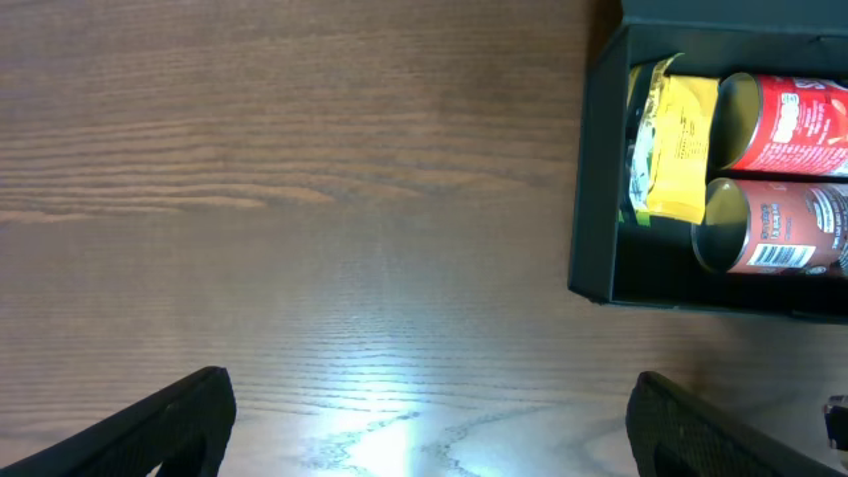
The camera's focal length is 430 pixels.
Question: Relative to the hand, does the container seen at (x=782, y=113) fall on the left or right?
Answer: right

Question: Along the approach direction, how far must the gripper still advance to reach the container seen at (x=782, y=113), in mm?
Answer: 214

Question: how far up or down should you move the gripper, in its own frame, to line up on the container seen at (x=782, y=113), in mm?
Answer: 24 up

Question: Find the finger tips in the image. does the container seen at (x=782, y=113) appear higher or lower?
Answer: higher

